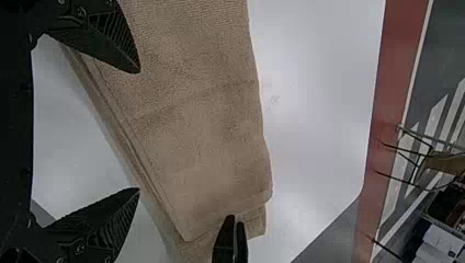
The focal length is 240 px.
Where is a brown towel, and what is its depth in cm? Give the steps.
Location: (181, 110)
Endpoints: (112, 127), (259, 105)
Apparent size = √((259 - 112)² + (127 - 105)²) = 149 px
Real size ≈ 17.5 cm
Depth = focal length · real size / apparent size = 240 · 17.5 / 149 = 28.2 cm
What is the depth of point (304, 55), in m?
0.36
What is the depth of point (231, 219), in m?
0.35
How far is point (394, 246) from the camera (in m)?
5.95
